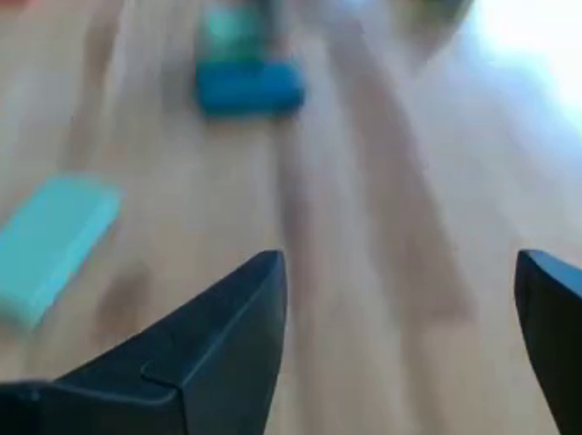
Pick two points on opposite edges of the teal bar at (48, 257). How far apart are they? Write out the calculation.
Real size ≈ 3.3 cm
Edge pixels: (6, 222), (73, 278)
Size in pixels = √((73 - 6)² + (278 - 222)²) = 87 px
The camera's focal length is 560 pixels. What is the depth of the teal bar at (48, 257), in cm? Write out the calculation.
Distance = focal length · real size / size in pixels = 560 · 3.3 / 87 = 21.2 cm
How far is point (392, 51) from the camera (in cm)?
40.4
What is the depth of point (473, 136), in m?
0.357
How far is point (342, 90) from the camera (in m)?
0.354
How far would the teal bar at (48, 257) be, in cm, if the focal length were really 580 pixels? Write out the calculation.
Distance = focal length · real size / size in pixels = 580 · 3.3 / 87 = 22.0 cm
